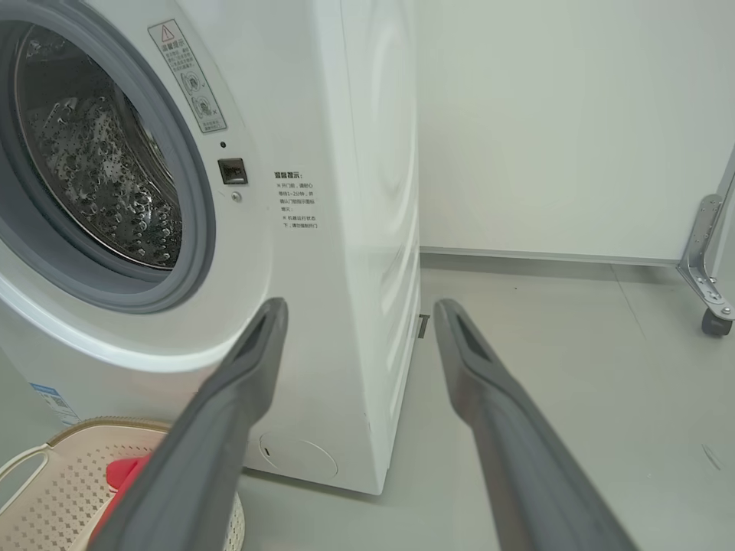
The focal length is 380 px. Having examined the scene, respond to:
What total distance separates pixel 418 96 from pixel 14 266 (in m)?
0.78

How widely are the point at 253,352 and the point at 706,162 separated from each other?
1023 millimetres

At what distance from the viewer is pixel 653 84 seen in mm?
740

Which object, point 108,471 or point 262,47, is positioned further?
point 108,471

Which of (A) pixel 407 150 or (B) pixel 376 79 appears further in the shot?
(A) pixel 407 150

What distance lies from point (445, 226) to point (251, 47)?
2.531 feet

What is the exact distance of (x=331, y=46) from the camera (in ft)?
0.83

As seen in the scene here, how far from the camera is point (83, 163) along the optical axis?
490 mm

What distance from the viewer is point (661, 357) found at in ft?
2.40

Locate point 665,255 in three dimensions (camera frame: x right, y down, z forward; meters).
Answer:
(0.676, -0.046, 0.889)

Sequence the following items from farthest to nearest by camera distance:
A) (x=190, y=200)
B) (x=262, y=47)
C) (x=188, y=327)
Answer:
(x=188, y=327), (x=190, y=200), (x=262, y=47)

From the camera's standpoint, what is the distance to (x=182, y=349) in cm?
44.4

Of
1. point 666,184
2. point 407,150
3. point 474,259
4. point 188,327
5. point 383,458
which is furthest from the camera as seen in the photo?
point 474,259

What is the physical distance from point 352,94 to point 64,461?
0.60 m

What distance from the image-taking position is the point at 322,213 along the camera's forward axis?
0.29 metres

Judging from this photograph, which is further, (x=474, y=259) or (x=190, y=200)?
(x=474, y=259)

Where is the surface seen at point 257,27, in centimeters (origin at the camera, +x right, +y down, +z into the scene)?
(-7.2, -15.9, 24.1)

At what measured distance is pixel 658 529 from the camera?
46.8 cm

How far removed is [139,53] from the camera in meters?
0.28

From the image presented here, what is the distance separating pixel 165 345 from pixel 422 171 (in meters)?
0.69

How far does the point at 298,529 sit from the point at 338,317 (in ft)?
1.17

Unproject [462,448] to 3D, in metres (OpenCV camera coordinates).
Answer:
(0.148, 0.277, 0.589)

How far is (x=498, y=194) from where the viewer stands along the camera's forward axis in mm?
905
